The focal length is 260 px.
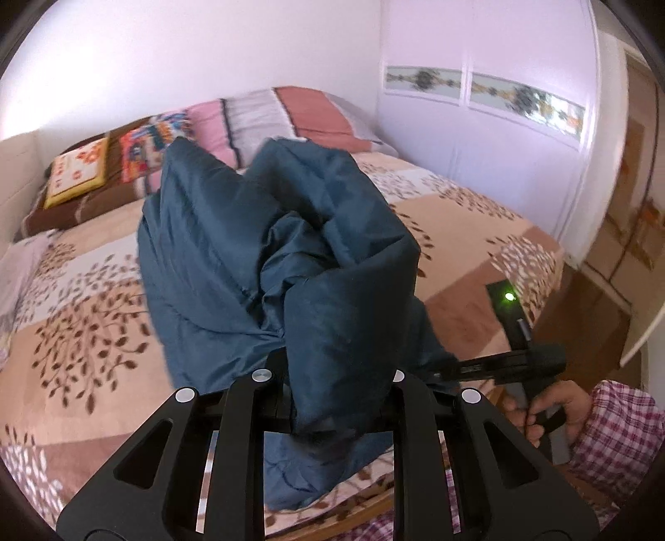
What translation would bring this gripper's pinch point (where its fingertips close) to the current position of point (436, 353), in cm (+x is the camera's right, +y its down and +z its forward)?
(10.4, 5.0, 8.8)

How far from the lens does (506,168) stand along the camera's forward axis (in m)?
1.178

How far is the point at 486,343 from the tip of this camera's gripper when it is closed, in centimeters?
32.4

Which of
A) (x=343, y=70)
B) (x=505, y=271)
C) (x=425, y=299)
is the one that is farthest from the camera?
(x=343, y=70)

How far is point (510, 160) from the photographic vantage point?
3.717 feet

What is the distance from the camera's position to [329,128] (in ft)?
4.080

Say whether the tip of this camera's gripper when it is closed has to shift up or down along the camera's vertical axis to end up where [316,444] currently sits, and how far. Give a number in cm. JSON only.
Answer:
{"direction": "down", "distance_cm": 2.5}

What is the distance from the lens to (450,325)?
1.138 feet

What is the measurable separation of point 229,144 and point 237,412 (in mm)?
1189

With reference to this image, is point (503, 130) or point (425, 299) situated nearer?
point (425, 299)

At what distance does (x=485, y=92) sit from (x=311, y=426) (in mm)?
1788

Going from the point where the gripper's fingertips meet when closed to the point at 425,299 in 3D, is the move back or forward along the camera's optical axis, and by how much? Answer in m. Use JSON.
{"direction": "forward", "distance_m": 0.259}

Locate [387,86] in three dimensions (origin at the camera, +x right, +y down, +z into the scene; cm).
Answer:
(49.8, -150.5, 170.2)

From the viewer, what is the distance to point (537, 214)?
1.099 m

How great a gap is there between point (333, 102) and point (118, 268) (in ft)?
5.031

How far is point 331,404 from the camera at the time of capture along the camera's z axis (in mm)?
68

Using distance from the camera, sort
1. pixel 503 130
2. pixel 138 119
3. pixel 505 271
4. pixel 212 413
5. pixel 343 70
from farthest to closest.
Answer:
pixel 343 70, pixel 503 130, pixel 138 119, pixel 505 271, pixel 212 413

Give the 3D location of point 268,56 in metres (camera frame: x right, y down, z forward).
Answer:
(-0.383, -1.329, 1.175)

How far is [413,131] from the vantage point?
66.42 inches

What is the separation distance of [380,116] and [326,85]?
595mm

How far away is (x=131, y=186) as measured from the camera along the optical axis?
726 millimetres

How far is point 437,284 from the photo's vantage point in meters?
0.425

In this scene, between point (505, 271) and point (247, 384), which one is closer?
point (247, 384)

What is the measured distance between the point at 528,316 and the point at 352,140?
1155 millimetres

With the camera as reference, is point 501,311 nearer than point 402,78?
Yes

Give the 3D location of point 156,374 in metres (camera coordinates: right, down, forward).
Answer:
(-0.240, 0.151, 0.270)

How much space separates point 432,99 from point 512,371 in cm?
191.6
